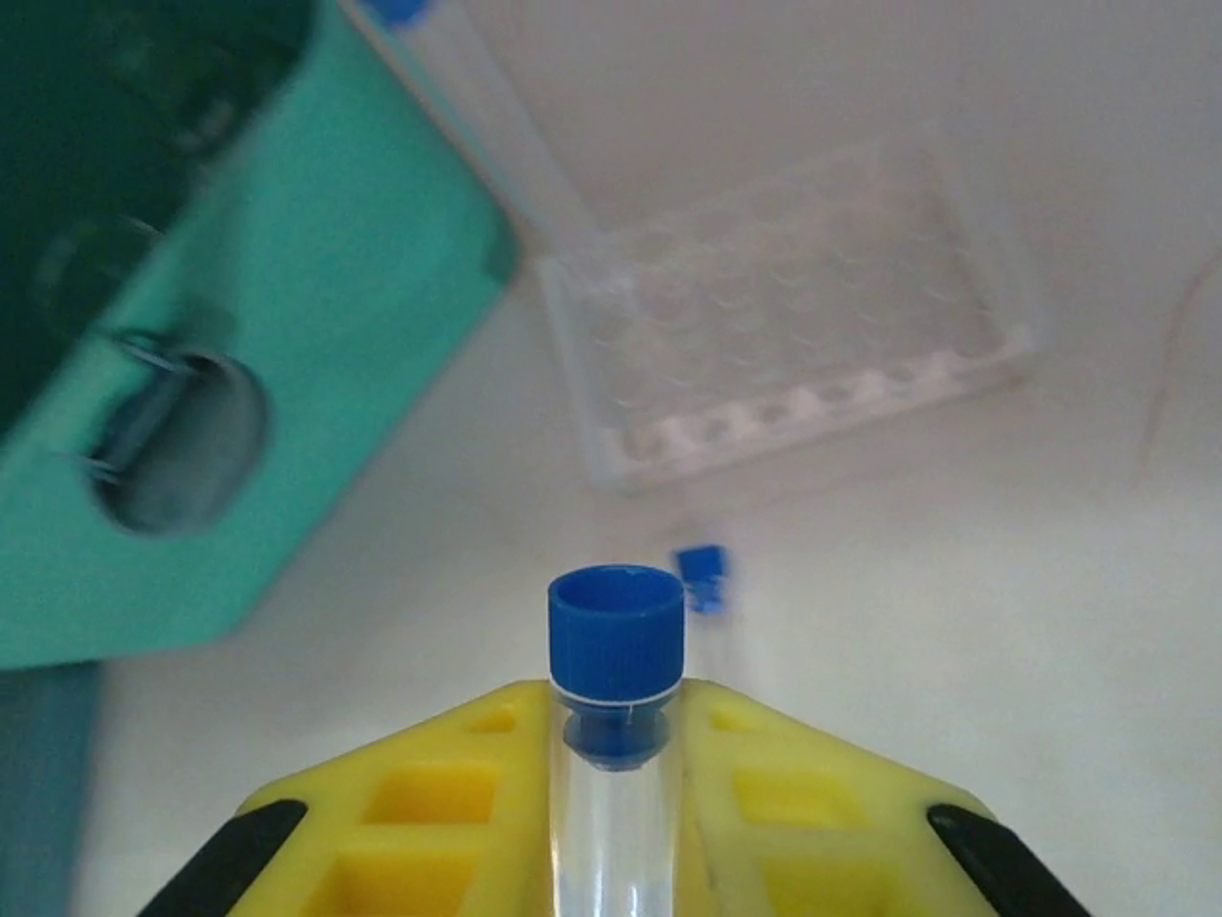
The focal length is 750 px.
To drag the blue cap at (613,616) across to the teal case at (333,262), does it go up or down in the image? Up.
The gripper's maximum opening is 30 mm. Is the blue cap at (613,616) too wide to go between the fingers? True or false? False.
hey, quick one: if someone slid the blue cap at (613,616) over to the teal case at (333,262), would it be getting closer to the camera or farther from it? Farther.
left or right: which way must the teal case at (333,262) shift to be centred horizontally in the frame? Right.
